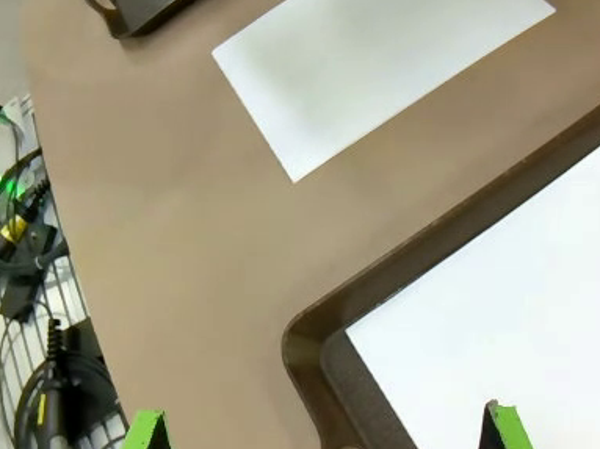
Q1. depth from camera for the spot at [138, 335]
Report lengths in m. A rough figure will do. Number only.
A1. 0.51

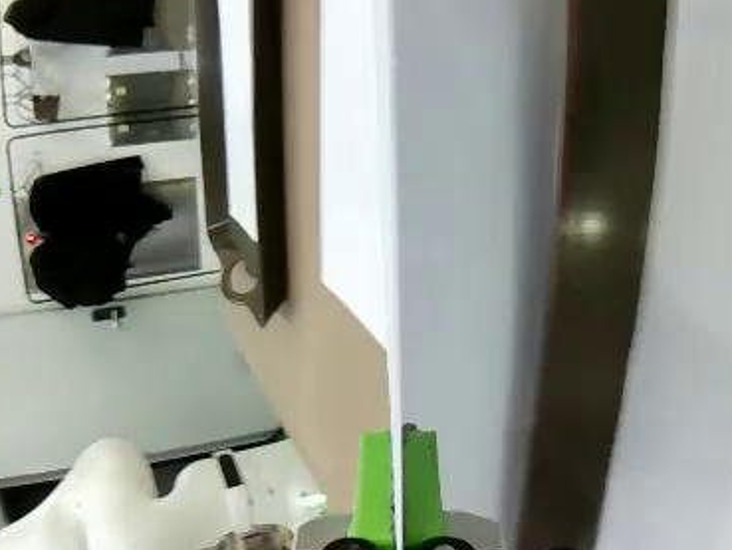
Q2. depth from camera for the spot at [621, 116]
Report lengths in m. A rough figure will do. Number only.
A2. 0.21

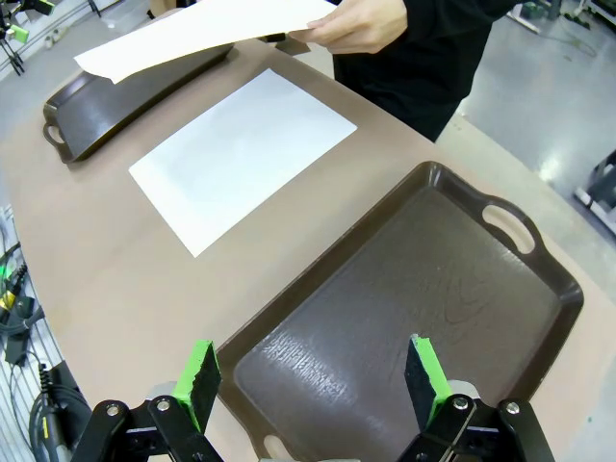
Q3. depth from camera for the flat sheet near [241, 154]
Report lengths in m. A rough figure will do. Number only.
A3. 0.49

